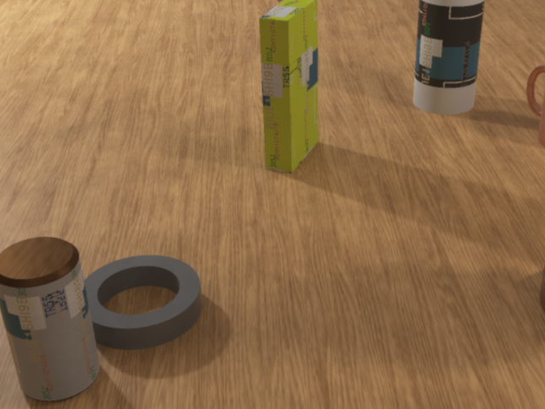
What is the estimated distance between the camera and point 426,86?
1.102 meters

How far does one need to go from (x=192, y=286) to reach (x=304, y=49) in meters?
0.350

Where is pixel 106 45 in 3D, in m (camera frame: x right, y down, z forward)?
(-0.298, -0.286, 1.417)

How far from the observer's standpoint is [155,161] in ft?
3.317

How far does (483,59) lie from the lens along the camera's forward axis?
1297mm

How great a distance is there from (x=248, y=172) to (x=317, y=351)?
34.4 cm

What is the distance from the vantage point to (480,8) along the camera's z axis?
41.21 inches

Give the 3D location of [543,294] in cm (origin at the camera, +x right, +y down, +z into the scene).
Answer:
(24.8, 8.3, 71.4)

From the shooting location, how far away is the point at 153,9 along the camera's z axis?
160.1 cm

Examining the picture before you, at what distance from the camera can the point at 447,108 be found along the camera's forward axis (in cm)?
110.4

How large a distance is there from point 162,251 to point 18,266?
0.245 meters

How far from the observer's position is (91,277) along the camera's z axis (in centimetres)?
75.1

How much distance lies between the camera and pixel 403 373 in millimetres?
657

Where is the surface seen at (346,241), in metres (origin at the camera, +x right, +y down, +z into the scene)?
(0.079, 0.039, 0.834)

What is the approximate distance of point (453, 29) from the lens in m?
1.046

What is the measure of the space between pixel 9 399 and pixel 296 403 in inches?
9.23

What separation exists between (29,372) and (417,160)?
1.823 feet
